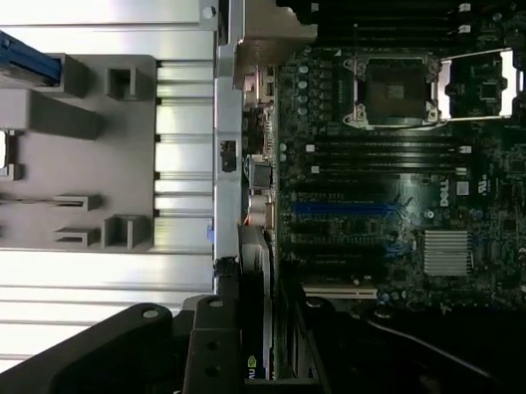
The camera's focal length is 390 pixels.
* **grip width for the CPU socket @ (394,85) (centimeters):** 8.0
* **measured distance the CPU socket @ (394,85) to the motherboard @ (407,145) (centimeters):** 6.1
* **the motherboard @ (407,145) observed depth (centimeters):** 38.5
